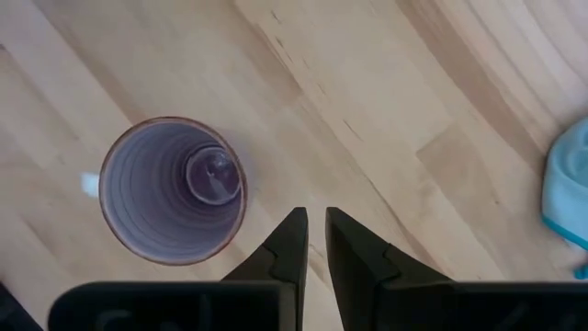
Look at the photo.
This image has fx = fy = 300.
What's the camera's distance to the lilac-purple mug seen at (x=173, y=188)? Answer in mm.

It's roughly 241 millimetres from the lens.

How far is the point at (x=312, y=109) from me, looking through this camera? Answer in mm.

It's about 268 millimetres away.

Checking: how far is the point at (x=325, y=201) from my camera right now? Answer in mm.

I'd estimate 274 millimetres.

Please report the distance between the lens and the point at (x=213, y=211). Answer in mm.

Its depth is about 260 millimetres.

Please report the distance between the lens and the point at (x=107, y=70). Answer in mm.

It's about 265 millimetres away.

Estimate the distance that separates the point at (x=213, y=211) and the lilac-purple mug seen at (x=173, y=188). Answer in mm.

About 40 millimetres apart.

